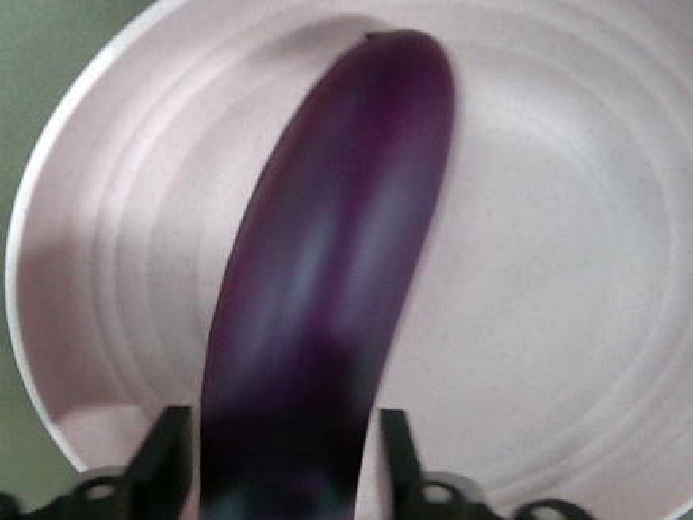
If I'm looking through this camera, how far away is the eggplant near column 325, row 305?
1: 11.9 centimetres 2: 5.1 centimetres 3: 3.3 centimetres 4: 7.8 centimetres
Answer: 1: 11.9 centimetres
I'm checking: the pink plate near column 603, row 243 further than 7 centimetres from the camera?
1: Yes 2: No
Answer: 1: Yes
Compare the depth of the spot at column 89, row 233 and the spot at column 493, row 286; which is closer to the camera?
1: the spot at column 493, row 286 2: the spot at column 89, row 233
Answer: 2: the spot at column 89, row 233
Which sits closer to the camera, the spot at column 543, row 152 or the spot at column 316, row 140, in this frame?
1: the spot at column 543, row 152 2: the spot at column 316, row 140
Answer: 2: the spot at column 316, row 140
